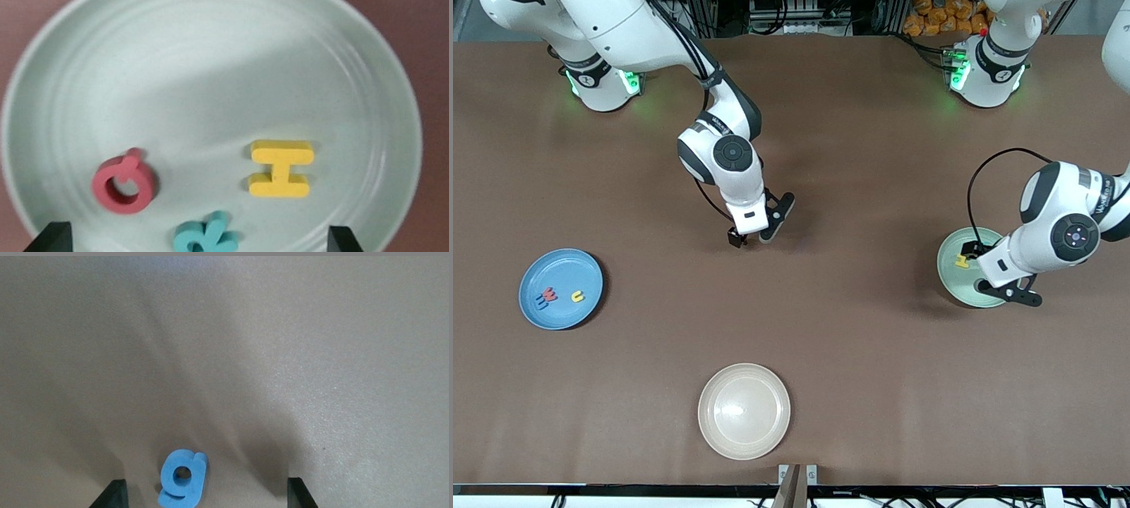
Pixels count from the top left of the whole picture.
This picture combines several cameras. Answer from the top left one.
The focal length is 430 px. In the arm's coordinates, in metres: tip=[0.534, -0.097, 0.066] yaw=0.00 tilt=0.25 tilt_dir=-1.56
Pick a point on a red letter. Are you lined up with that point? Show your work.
Red letter: at (126, 183)
Going straight down, the gripper lands at: (208, 156)
Error right in the picture ≈ -0.045 m
Error up in the picture ≈ -0.016 m
Picture right, in the arm's axes = (cos(yaw), sin(yaw)) = (cos(0.00), sin(0.00)) = (1.000, 0.000)
Picture up, in the arm's axes = (-sin(yaw), cos(yaw)) = (0.000, 1.000)
Move = error right · picture right + error up · picture up = -0.045 · (1.000, 0.000) + (-0.016) · (0.000, 1.000) = (-0.045, -0.016) m
Goal = tip + move = (0.534, -0.097) + (-0.045, -0.016) = (0.489, -0.113) m
Length of the move = √((-0.045)² + (-0.016)²) = 0.048 m
Lined up (within 0.02 m)? 0.048 ≥ 0.02, so no
